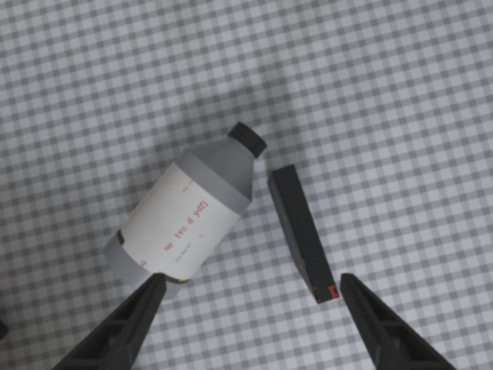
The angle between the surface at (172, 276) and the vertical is 44°.
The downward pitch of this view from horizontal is 86°.
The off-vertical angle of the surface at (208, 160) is 52°.
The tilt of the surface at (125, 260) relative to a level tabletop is 13°.
